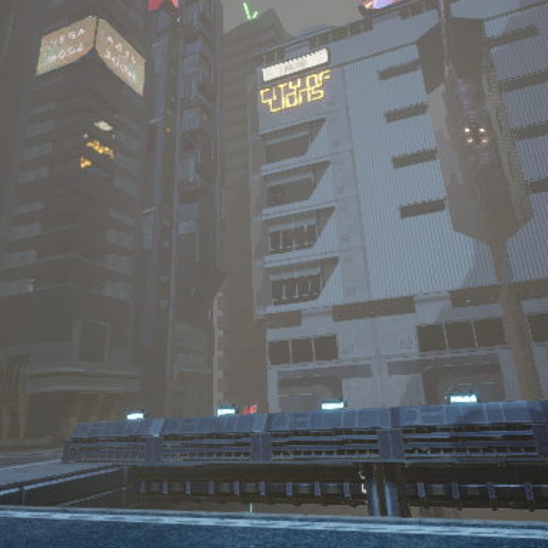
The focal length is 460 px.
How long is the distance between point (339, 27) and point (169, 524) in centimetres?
6038

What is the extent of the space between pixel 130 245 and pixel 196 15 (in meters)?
34.7

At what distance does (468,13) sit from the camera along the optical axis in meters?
50.3

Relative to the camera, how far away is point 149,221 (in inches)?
2036

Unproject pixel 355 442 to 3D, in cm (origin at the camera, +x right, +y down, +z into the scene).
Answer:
(358, 723, 2073)

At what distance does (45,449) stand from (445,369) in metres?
34.7

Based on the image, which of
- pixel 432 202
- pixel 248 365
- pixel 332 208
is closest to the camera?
pixel 432 202

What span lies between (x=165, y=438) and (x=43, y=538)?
14.4m

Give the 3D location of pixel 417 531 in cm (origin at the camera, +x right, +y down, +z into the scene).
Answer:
(270, 478, 908)

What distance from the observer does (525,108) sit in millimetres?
45552

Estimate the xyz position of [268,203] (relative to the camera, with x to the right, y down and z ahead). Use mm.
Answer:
(-681, -8930, 55986)

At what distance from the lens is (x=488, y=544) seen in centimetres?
807

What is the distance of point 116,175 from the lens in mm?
49779

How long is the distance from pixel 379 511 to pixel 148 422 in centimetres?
1250

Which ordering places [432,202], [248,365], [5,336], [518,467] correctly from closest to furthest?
[518,467] < [5,336] < [432,202] < [248,365]

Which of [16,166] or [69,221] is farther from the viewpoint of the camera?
[16,166]

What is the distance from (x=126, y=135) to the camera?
52243 mm

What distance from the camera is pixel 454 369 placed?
43.2 meters

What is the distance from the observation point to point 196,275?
169 feet

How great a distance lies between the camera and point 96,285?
4602 centimetres

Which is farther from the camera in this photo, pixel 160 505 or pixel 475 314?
pixel 475 314

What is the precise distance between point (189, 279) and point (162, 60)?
2935 centimetres

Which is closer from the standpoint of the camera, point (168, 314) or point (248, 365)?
point (168, 314)
